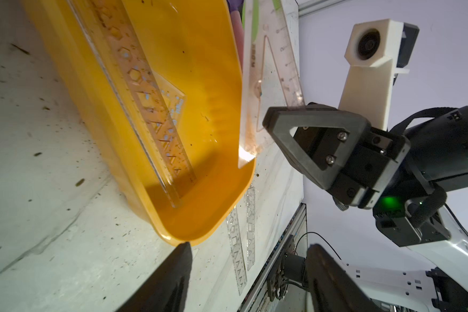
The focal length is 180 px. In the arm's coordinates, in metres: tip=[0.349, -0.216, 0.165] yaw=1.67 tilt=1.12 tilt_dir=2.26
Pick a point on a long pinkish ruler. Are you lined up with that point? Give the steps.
Long pinkish ruler: at (144, 99)
Spot straight below the gripper: (160, 227)
Offset right in the picture ≈ 0.017 m (measured parallel to the ground, though from here the point appears left of the landing spot)
Offset up in the picture ≈ 0.108 m
Picture right, in the arm's axes = (cos(yaw), sin(yaw)) = (cos(1.67), sin(1.67)) = (-0.099, 0.995)
Picture up, in the arm's axes = (-sin(yaw), cos(yaw)) = (-0.995, -0.099)
Move = offset right × picture right + offset up × picture up = 0.017 × (-0.099, 0.995) + 0.108 × (-0.995, -0.099) = (-0.109, 0.006) m
Goal = tip + move = (0.349, -0.216) + (-0.109, 0.006) = (0.240, -0.210) m
Distance to move = √((-0.109)² + 0.006²) = 0.109 m
Lined up (within 0.02 m)? 0.109 ≥ 0.02, so no
